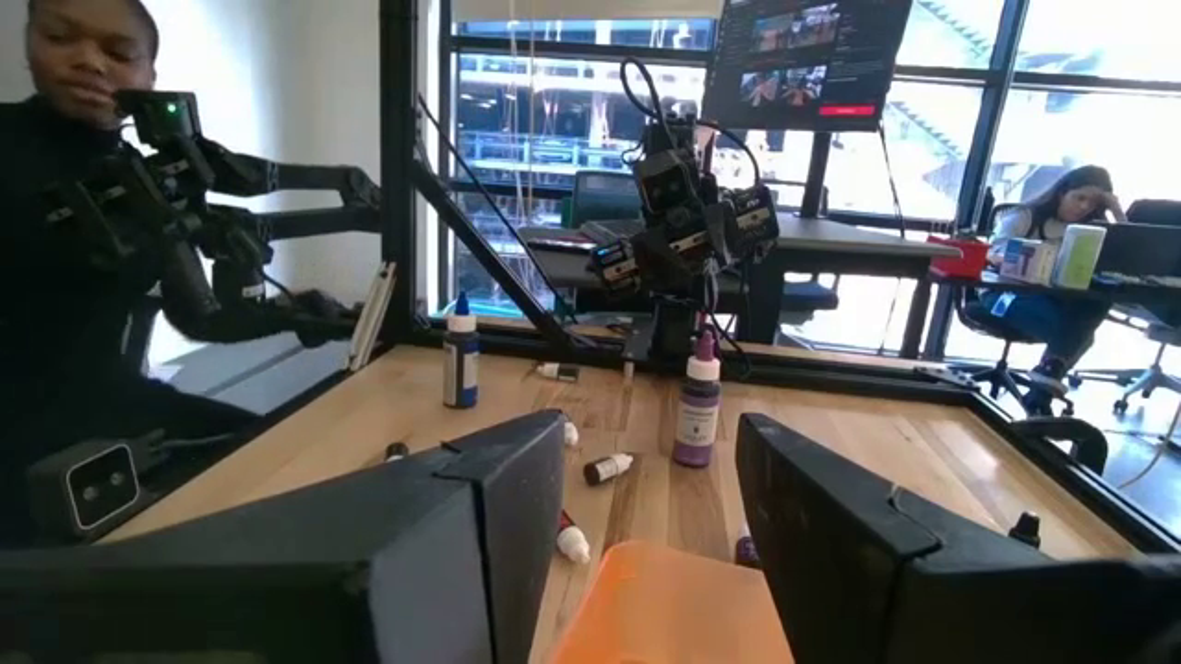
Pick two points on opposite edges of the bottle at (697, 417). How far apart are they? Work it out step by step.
Physical size ≈ 12.1 cm
Edge pixels: (690, 466), (710, 331)
Size in pixels = √((710 - 690)² + (466 - 331)²) = 136 px
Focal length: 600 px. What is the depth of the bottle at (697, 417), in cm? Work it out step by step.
Depth = focal length × physical size / size in pixels = 600 × 12.1 / 136 = 53.4 cm
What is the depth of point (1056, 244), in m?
2.21
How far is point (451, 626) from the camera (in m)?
0.05
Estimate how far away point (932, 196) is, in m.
3.34
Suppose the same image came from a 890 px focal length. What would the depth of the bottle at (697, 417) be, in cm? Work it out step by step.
Depth = focal length × physical size / size in pixels = 890 × 12.1 / 136 = 79.2 cm
